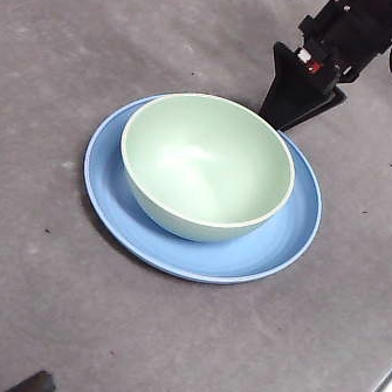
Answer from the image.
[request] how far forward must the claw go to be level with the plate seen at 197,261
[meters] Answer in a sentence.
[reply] The plate seen at 197,261 lies ahead of the gripper tips, along the gripper axis, by 0.28 m.
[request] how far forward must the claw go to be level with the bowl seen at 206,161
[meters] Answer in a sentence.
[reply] The bowl seen at 206,161 lies ahead of the gripper tips, along the gripper axis, by 0.37 m.
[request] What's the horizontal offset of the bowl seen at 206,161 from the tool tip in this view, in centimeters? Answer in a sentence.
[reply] The lateral move that lines the hand up with the bowl seen at 206,161 is 2 cm to the left.
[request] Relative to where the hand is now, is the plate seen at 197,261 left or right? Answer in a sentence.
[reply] To grasp the plate seen at 197,261, the jaws have to slide left.
